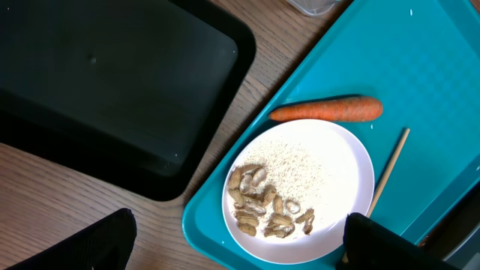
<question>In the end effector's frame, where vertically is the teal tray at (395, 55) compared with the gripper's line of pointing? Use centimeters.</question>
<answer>3.3 up</answer>
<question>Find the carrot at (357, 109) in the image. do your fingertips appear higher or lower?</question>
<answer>lower</answer>
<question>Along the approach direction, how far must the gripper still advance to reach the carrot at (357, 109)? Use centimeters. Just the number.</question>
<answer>18.5</answer>
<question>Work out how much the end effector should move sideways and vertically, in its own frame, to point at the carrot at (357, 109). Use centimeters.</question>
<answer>13.0 to the right, 2.0 down</answer>
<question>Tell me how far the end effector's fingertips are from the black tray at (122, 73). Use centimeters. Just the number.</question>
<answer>20.7</answer>
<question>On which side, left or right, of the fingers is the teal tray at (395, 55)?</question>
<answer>right</answer>
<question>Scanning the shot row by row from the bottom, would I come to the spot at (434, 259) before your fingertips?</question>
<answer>yes</answer>
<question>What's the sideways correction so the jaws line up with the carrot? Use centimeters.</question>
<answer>13.0 to the right</answer>
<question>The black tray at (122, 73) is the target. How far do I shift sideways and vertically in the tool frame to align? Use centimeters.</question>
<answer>11.6 to the left, 2.2 up</answer>
